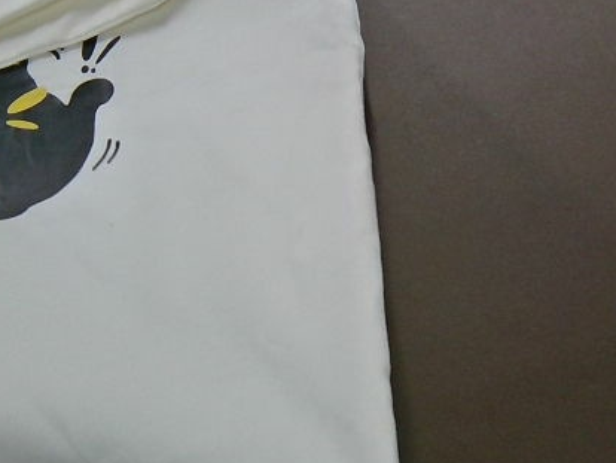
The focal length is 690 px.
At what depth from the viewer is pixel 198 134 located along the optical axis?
0.392m

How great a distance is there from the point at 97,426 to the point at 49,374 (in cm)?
4.3

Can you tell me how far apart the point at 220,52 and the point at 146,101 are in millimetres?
52

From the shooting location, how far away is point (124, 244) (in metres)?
0.391

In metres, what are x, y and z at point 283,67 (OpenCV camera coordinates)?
(-0.014, -0.093, 0.386)

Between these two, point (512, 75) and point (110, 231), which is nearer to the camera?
point (512, 75)

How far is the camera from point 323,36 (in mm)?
384

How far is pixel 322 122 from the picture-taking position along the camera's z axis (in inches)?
14.72

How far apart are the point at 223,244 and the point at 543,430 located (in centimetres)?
18.6

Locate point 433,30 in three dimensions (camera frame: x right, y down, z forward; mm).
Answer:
(69, -110, 369)

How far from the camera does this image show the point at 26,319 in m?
0.398

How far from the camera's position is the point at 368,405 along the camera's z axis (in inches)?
13.12

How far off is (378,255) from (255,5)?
16.6cm

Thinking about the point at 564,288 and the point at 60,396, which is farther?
the point at 60,396

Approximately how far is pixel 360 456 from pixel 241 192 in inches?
5.91

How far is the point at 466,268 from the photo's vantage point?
0.341 metres

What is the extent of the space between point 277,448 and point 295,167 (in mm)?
145

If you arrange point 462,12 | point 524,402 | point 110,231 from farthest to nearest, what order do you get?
point 110,231, point 462,12, point 524,402

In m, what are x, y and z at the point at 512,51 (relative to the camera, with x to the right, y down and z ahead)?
(0.108, -0.095, 0.355)

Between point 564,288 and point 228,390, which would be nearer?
point 564,288

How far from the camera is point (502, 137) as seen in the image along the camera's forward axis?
34.8 centimetres

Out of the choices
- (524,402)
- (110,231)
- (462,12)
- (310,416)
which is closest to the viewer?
(524,402)

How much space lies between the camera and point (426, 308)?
0.342 m
